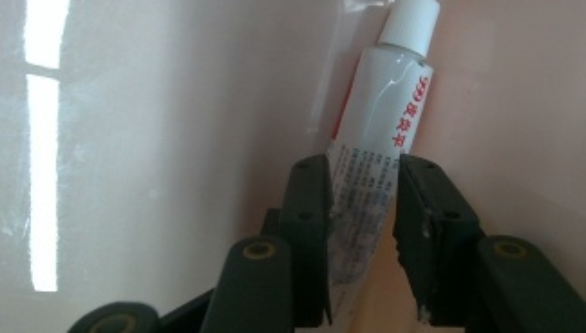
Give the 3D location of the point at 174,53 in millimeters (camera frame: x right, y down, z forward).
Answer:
(-33, -32, 112)

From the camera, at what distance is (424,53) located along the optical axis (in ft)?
0.31

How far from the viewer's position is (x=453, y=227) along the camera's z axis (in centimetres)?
7.3

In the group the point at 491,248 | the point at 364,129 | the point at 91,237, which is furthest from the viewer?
the point at 91,237

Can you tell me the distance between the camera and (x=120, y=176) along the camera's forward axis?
116mm

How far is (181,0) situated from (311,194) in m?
0.07

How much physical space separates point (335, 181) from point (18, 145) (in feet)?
0.27

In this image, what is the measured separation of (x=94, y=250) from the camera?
11.8 centimetres

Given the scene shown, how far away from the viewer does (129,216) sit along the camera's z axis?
0.12 meters

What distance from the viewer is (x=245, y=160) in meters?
0.12

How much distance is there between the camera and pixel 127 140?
0.11 m

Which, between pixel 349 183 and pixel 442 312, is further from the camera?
pixel 349 183

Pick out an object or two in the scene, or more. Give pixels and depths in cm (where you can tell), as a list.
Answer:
- white tube (382,127): 9.5 cm
- pink box floor (576,82)

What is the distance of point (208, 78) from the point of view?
11.6cm

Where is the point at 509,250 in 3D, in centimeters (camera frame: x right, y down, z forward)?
(4.0, 1.6, 7.0)

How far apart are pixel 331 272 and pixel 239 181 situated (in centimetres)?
4.2

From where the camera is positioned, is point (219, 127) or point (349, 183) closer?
point (349, 183)

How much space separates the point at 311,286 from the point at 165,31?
3.11 inches
